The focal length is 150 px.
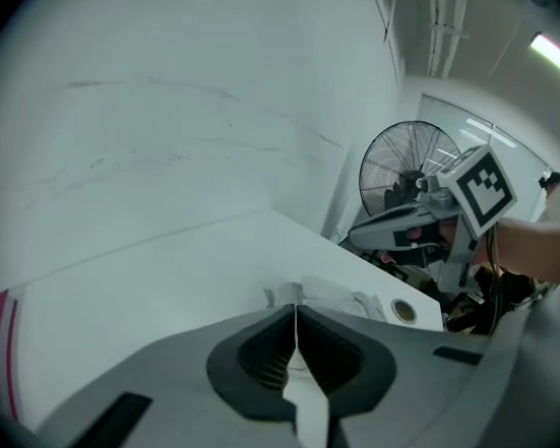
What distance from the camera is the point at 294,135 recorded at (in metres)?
0.502

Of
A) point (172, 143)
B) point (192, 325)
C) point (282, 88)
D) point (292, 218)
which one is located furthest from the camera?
point (292, 218)

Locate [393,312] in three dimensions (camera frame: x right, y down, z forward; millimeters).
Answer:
(235, 187, 243)

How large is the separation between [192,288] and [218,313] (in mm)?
67

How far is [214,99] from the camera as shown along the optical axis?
0.897 feet

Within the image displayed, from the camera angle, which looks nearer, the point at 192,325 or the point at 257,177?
the point at 192,325

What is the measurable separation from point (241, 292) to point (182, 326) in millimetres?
112

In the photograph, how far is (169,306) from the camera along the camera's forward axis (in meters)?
0.200

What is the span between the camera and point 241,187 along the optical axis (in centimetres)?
44.5

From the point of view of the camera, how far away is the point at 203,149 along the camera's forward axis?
12.45 inches

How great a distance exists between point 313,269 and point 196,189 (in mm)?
338

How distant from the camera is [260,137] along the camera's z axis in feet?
1.347

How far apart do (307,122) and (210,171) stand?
0.404 metres

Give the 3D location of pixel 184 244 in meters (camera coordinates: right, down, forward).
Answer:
(-0.219, 0.045, 0.323)

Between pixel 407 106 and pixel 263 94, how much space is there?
8.820 ft

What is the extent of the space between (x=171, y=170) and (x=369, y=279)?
20.46 inches

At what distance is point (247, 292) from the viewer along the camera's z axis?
263 mm

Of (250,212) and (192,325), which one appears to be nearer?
(192,325)

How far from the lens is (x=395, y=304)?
0.261 meters

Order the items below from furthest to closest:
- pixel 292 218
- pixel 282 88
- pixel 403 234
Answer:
pixel 292 218 → pixel 282 88 → pixel 403 234

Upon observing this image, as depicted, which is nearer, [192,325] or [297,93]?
[192,325]

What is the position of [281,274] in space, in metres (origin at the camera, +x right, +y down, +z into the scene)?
(0.001, 0.108, 0.315)

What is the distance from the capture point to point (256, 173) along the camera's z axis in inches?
18.18
